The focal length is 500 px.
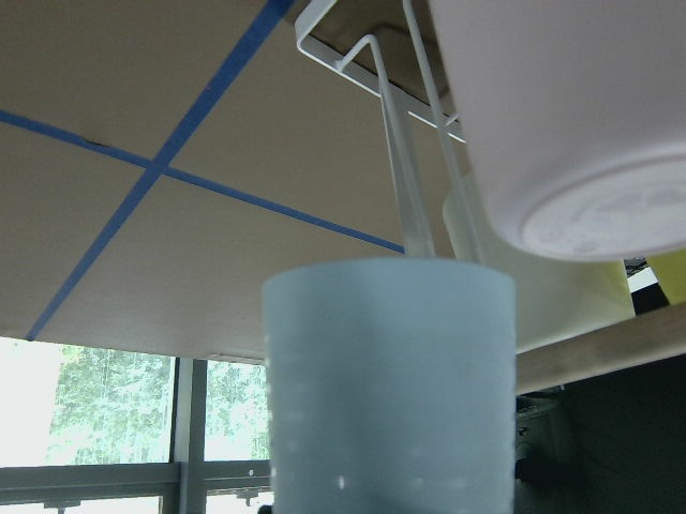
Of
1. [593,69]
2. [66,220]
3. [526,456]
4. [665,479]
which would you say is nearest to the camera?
[593,69]

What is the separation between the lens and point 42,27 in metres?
0.223

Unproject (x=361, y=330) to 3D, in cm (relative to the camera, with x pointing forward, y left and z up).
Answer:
(9.3, -0.3, -1.4)

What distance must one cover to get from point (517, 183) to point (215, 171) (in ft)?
0.874

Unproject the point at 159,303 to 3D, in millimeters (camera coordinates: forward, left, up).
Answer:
(517, 193, -50)

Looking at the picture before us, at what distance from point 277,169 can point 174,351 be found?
1.392 feet

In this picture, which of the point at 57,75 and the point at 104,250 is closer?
the point at 57,75

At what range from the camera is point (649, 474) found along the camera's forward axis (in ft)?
1.588

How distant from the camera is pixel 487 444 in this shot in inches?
3.88

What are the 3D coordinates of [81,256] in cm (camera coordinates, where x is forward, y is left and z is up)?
(41.3, 21.9, -0.1)

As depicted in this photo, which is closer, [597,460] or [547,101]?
[547,101]

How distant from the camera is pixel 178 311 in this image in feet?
1.772

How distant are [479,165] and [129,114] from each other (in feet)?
0.766

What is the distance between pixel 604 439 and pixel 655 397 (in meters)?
0.080

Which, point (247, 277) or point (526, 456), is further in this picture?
point (526, 456)

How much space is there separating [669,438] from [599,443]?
8.5 cm

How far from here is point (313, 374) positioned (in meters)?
0.097

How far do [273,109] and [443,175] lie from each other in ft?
0.441

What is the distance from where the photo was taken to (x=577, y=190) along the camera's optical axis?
8.9 centimetres

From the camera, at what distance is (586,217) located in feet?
0.318

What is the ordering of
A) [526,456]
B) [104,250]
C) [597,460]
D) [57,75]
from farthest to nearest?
[526,456], [597,460], [104,250], [57,75]

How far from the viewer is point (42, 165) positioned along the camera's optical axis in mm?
307

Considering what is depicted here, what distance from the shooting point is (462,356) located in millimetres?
96
